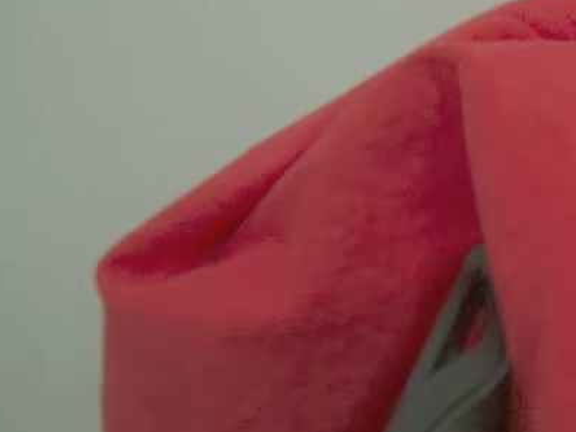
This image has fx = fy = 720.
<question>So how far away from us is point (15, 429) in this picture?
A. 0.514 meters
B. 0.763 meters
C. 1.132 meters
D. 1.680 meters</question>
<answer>A</answer>
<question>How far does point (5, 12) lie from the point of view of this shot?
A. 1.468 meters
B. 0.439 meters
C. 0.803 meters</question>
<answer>B</answer>
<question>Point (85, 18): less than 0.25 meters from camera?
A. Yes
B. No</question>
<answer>B</answer>
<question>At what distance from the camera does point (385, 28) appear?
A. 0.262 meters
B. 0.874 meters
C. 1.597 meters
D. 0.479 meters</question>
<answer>D</answer>
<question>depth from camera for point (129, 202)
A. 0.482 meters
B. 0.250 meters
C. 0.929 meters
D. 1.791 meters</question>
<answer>A</answer>
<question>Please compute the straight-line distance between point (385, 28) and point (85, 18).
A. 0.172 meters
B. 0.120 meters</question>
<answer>A</answer>
